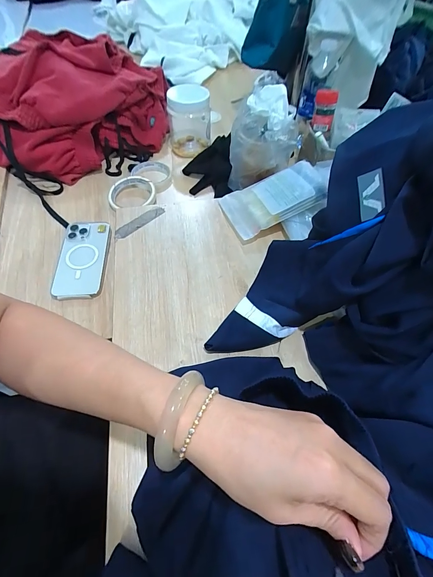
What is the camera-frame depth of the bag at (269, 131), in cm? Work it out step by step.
Opposite edges: (266, 72), (263, 179)
True size parallel to the image plane ~ 18.8 cm
Size in pixels = sqrt((266 - 263)**2 + (179 - 72)**2) = 107 px
Focal length ~ 300 px
Depth = focal length * true size / size in pixels = 300 * 18.8 / 107 = 52.7 cm
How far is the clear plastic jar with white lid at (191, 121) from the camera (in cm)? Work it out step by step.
Opposite edges: (187, 83), (191, 158)
True size parallel to the image plane ~ 17.2 cm
Size in pixels = sqrt((191 - 187)**2 + (158 - 83)**2) = 75 px
Depth = focal length * true size / size in pixels = 300 * 17.2 / 75 = 68.8 cm
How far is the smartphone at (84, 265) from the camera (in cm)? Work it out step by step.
Opposite edges: (89, 222), (74, 299)
True size parallel to the image plane ~ 13.5 cm
Size in pixels = sqrt((89 - 74)**2 + (299 - 222)**2) = 78 px
Depth = focal length * true size / size in pixels = 300 * 13.5 / 78 = 51.9 cm
